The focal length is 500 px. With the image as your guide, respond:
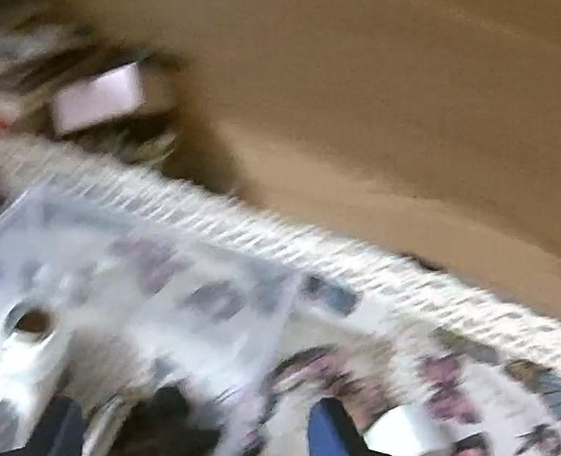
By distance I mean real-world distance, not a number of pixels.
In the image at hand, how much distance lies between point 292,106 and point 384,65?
82 mm

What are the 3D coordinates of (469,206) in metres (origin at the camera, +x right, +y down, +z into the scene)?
(0.156, -0.021, 0.390)

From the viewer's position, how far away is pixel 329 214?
430 mm

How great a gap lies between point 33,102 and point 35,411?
0.243m

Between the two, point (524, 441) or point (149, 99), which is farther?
point (149, 99)

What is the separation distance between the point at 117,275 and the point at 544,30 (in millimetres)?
347

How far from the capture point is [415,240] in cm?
42.0

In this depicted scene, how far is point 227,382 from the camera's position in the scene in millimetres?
266

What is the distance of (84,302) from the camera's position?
0.289 meters

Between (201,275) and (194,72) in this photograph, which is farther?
(194,72)

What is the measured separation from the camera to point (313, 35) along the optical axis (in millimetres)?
357

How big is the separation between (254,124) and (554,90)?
244mm

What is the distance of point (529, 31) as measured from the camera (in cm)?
30.7

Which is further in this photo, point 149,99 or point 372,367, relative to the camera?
point 149,99

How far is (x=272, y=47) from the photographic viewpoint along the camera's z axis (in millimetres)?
369

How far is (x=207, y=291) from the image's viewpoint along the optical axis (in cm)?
31.6

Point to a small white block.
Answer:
(408, 431)

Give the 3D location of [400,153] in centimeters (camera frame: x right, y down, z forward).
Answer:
(9.6, -6.0, 38.7)
